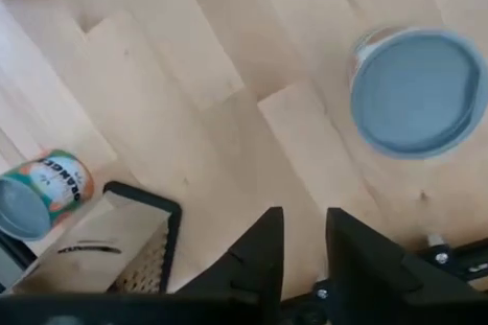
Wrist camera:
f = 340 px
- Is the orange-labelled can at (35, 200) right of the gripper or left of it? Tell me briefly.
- From what I can see, left.
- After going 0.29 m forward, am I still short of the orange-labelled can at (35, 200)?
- No.
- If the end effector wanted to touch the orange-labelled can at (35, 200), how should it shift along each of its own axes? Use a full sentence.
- The gripper should go 0.202 m to the left, 0.065 m down and 0.147 m forward.
